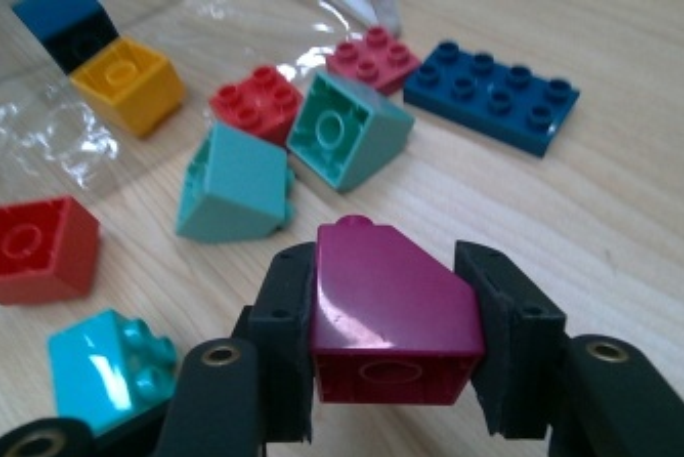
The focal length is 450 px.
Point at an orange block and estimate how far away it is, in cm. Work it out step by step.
Location: (130, 87)
Edges: (102, 52), (161, 120)
Apparent size = √((161 − 102)² + (120 − 52)²) = 90 px
Physical size ≈ 3.8 cm
Depth = focal length × physical size / apparent size = 450 × 3.8 / 90 = 19.0 cm
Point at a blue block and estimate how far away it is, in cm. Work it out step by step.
Location: (513, 105)
Edges: (422, 65), (562, 122)
Apparent size = √((562 − 422)² + (122 − 65)²) = 151 px
Physical size ≈ 6.0 cm
Depth = focal length × physical size / apparent size = 450 × 6.0 / 151 = 17.9 cm
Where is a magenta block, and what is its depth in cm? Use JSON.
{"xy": [394, 337], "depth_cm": 8.2}
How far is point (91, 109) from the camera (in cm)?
21.2
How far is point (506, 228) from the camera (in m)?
0.16
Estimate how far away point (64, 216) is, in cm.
15.4
